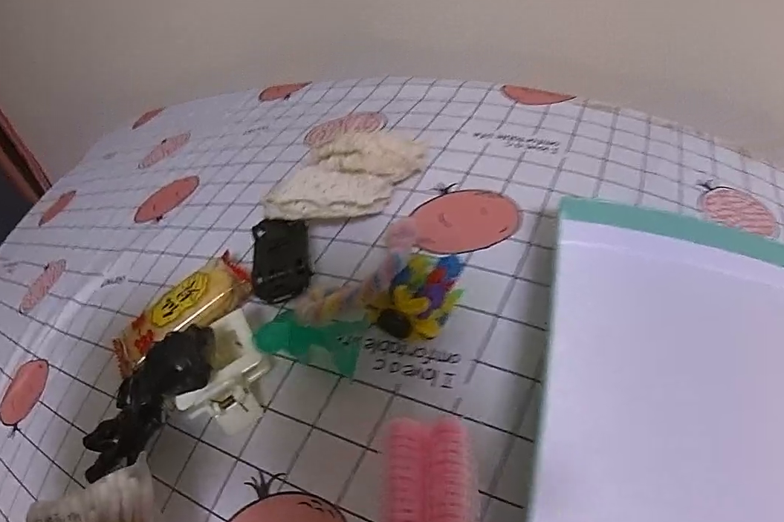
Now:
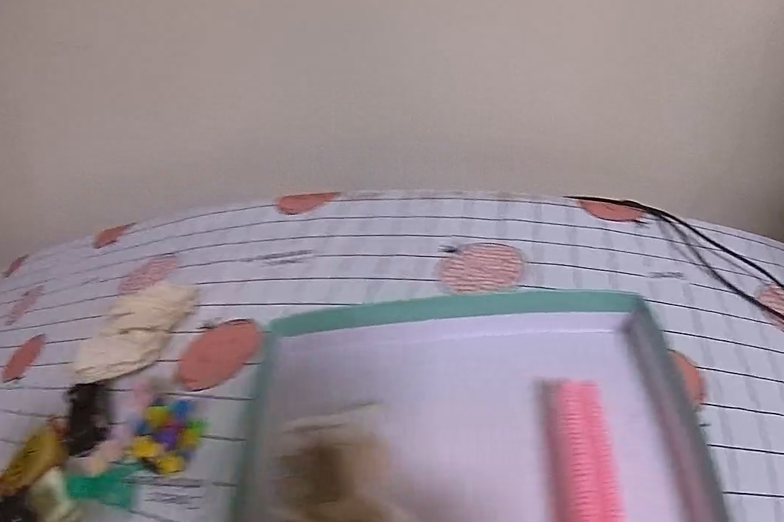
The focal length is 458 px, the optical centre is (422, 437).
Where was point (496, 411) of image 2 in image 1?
[776, 358]
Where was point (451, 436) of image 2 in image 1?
[742, 371]
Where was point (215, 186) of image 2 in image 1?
[423, 59]
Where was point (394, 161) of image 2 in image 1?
[633, 82]
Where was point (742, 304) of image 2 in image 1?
out of view
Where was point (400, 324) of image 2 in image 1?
[690, 243]
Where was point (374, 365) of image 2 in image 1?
[660, 276]
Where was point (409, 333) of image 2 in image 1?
[694, 254]
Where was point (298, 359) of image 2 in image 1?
[574, 247]
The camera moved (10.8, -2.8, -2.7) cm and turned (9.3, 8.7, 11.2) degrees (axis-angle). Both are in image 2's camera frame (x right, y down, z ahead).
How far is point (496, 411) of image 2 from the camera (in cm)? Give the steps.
Same point in image 1: (776, 358)
Lens distortion: too large to triangulate
Depth ≈ 24.5 cm
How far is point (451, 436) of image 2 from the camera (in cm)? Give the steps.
Same point in image 1: (742, 371)
Lens distortion: too large to triangulate
Depth ≈ 24.0 cm
